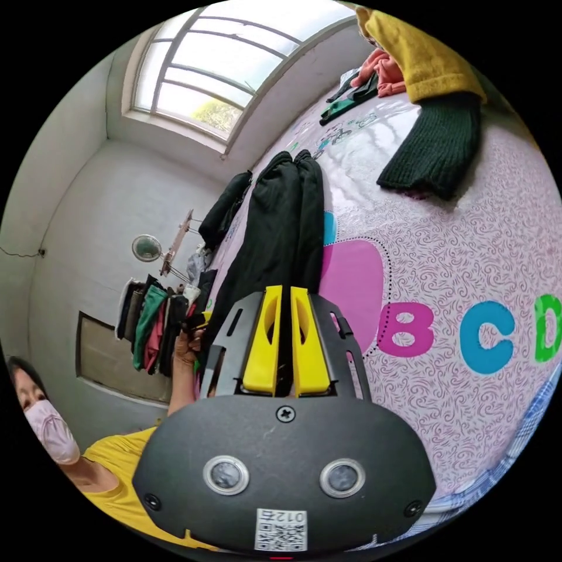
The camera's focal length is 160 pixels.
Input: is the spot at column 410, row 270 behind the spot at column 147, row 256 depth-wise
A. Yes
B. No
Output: B
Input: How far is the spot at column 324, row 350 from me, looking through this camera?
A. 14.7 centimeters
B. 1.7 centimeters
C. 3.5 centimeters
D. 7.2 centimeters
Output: D
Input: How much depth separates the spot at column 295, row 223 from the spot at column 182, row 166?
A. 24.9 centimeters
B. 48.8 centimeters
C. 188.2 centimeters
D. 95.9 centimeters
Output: C
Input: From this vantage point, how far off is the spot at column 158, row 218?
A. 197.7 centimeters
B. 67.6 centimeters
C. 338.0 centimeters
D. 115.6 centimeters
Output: A
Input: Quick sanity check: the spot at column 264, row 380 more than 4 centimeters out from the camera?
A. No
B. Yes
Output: B
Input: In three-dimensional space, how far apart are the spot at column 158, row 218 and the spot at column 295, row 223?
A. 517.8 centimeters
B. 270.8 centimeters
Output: B
